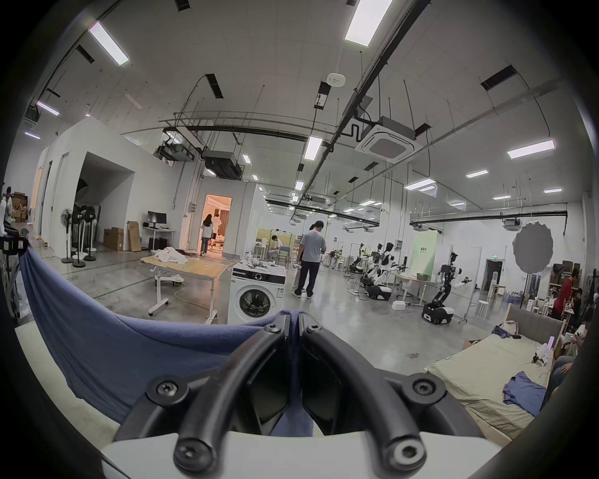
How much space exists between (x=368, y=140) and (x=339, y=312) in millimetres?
3306

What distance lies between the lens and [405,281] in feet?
13.26

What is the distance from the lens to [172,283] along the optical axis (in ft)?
9.01

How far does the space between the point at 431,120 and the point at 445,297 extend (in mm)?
4774

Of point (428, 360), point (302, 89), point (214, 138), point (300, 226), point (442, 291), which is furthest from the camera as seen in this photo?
point (300, 226)

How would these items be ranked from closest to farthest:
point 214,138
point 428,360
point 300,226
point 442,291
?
point 428,360 < point 442,291 < point 214,138 < point 300,226

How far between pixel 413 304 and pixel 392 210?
3.82 m

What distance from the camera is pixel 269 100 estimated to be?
430.2 centimetres

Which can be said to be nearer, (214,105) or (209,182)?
(214,105)

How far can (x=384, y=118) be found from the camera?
2.38m

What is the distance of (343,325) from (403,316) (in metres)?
1.63

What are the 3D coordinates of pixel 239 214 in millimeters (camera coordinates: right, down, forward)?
(-2312, -992, 6476)

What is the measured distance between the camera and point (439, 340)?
2.02m

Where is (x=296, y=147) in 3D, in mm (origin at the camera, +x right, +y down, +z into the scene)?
(-124, -4057, 7063)

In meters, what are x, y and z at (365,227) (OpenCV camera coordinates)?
(3.131, -0.586, 8.105)

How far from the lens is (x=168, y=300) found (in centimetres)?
210.0

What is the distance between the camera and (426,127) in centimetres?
373.0

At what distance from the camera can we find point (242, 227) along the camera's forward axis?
649.7cm

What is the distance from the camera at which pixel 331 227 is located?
8.30 metres

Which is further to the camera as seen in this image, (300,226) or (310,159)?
(300,226)

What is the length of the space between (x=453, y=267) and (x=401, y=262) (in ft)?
12.10

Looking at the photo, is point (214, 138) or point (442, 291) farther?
point (214, 138)

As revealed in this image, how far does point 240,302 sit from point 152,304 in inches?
55.43
